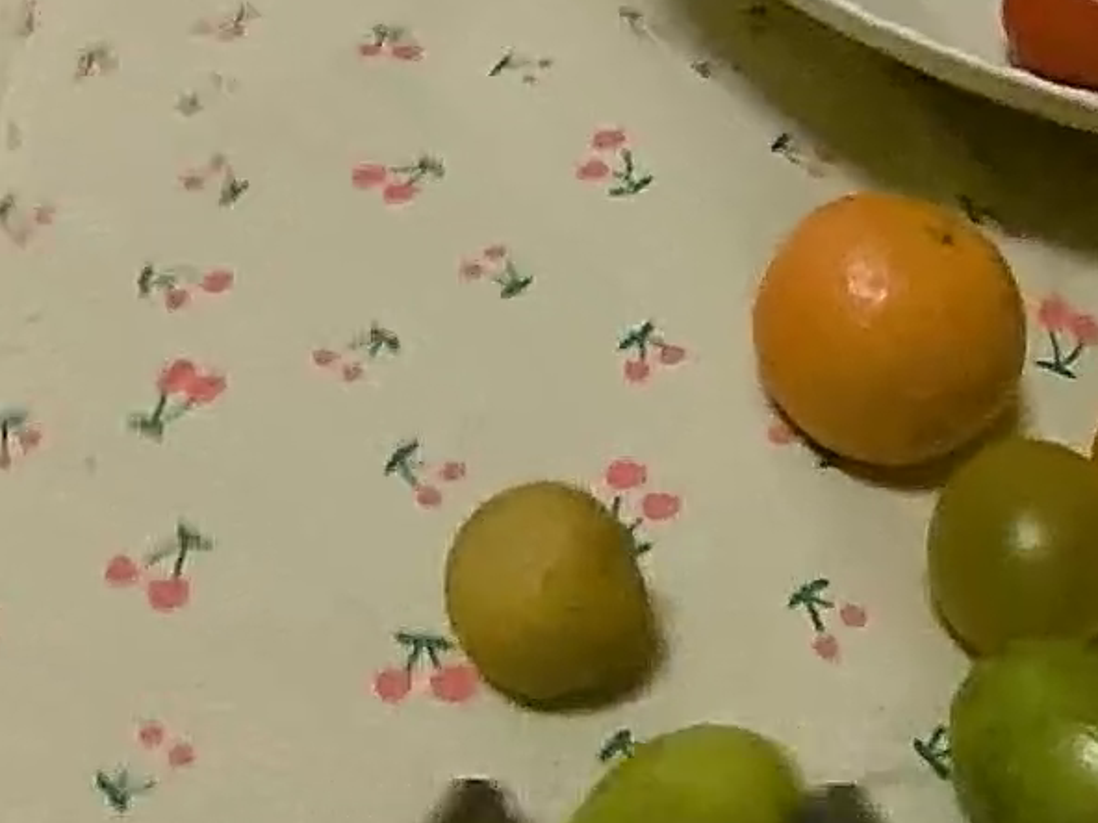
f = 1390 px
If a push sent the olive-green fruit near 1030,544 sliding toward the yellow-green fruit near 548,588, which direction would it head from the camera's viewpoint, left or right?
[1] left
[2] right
1
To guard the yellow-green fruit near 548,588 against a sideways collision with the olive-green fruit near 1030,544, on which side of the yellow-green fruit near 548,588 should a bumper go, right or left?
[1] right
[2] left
1
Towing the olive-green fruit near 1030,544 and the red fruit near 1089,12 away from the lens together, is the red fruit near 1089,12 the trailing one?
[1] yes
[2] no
2
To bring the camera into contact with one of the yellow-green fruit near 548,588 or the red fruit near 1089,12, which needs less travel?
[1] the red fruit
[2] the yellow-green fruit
2
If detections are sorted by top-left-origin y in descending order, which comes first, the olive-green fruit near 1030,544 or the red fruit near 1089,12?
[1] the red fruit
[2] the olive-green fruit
2
